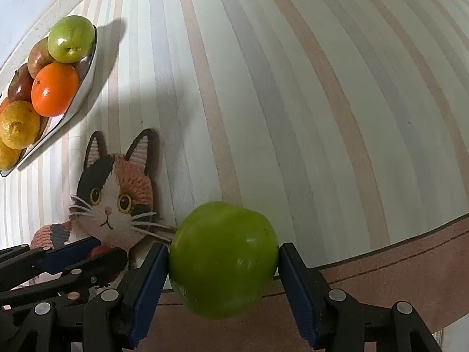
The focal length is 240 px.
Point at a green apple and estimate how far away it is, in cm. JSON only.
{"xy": [224, 247], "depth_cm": 9.9}
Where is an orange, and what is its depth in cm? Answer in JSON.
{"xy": [55, 85], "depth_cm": 18.5}
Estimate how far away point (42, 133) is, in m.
0.241
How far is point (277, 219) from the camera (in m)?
0.144
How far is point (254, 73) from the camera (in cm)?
16.0
